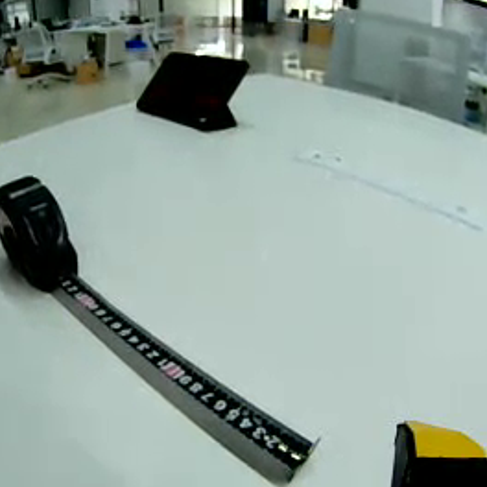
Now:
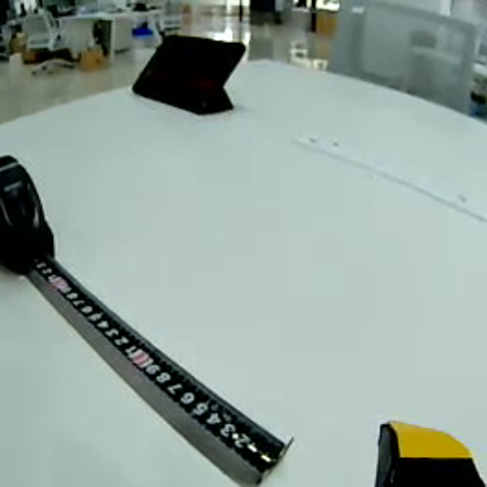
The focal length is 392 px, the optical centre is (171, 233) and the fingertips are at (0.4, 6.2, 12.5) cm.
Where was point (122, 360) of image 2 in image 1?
[155, 372]
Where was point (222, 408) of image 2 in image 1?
[252, 413]
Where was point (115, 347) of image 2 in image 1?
[147, 360]
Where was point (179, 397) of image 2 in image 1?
[212, 405]
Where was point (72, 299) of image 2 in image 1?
[101, 316]
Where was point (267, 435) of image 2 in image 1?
[295, 436]
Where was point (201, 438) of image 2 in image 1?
[235, 440]
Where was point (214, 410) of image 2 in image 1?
[246, 415]
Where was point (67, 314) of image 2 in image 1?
[97, 330]
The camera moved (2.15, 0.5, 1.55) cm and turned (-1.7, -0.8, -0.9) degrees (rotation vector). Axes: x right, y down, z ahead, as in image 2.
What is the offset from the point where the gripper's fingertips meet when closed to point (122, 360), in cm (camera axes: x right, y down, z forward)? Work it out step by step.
Match in image 1: (155, 372)
Lens distortion: small
Corrected for the turn = (155, 372) rotated by (1.7, 0.8, 0.9) degrees = (159, 359)
Parallax in x = 159 - 122 = 37 px
Pixels from centre = 159 - 171 = -12 px
Depth = (focal length * move right - pixels from centre * move ahead) / parallax = (392 * 2.15 - (-12) * 1.55) / 37 = (842.8 - (-18.6)) / 37 = 861.4 / 37 = 23.3 cm
Right of the camera: about -3.1 cm
Down from the camera: about 7.9 cm
From the fingertips = (right, down, depth) - fingertips = (-3.1, 7.9, 23.3) - (0.4, 6.2, 12.5) = (-3.5, 1.7, 10.8) cm
Between the fingers? no
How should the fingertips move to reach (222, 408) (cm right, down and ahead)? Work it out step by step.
Match in image 1: (252, 413)
Lens distortion: too large to triangulate
Estimated depth: about 19.8 cm
Right of the camera: about 2.8 cm
Down from the camera: about 9.6 cm
From the fingertips = (right, down, depth) - fingertips = (2.8, 9.6, 19.8) - (0.4, 6.2, 12.5) = (2.4, 3.4, 7.3) cm
Between the fingers? no
